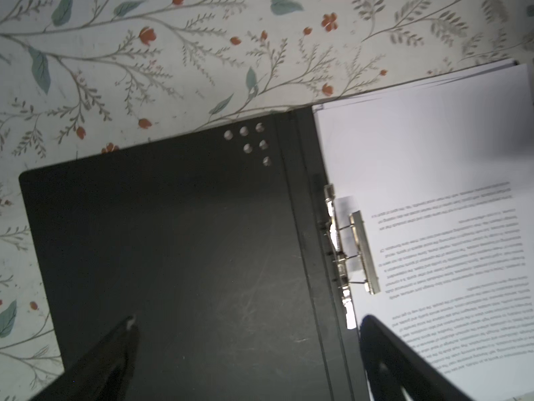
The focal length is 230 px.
1. Is the metal clip at (365, 253)'s pixel column index in the image higher than the open folder at (171, 243)'s?
Yes
2. If the box drawn around the open folder at (171, 243) is expanded until it covers the metal clip at (365, 253) too, which vertical edge of the box stays where it was, the left or right one?
Left
